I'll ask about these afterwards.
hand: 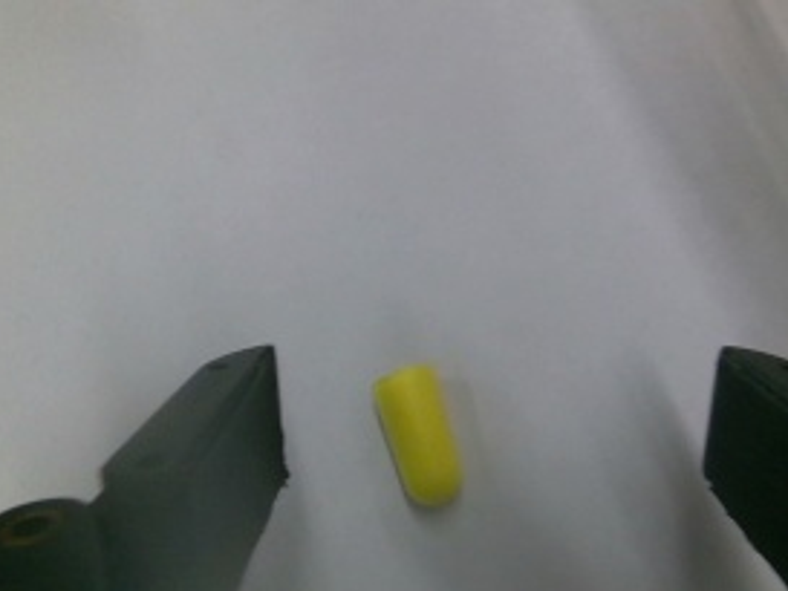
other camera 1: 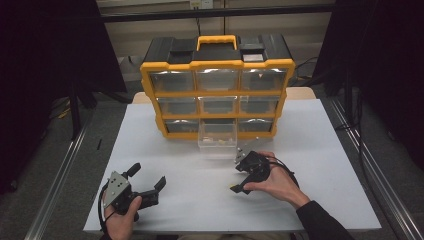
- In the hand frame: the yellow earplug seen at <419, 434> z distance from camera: 116 mm
